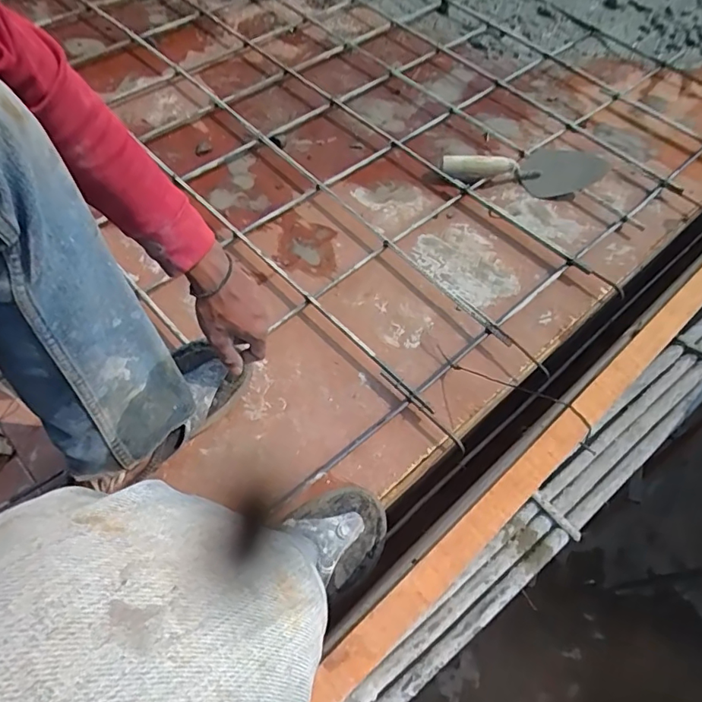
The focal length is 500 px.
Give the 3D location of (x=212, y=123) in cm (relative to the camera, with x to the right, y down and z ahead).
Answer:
(-27.1, -44.5, 98.5)

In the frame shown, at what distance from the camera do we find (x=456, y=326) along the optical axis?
2.609ft

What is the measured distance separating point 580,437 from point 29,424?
69.8 cm

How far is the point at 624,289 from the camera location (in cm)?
84.6

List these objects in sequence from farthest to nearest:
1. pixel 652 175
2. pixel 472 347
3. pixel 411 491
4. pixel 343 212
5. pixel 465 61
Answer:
pixel 465 61 > pixel 652 175 > pixel 343 212 > pixel 472 347 > pixel 411 491

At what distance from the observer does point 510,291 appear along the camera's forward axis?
0.83 m

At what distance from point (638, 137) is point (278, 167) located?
2.470 ft

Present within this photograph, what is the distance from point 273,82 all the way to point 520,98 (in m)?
0.53

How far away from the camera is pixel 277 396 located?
0.72 meters

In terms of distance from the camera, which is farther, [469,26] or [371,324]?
[469,26]

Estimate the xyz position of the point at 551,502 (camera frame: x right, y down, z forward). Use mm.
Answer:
(832, 627, 2067)

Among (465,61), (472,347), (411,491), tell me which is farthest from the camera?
(465,61)

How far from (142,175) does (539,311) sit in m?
0.61

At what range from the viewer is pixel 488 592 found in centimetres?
186.8

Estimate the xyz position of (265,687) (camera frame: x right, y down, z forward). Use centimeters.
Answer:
(-2.5, 9.8, 14.6)

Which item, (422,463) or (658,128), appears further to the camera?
(658,128)

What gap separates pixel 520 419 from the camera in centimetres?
71.5

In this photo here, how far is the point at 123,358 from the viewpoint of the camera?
1.579 feet

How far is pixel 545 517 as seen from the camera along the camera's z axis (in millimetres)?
2018

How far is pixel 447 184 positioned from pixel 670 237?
1.391 ft

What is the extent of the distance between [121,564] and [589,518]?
218.3 cm

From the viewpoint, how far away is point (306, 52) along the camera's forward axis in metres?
1.11

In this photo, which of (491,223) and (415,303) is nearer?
(415,303)
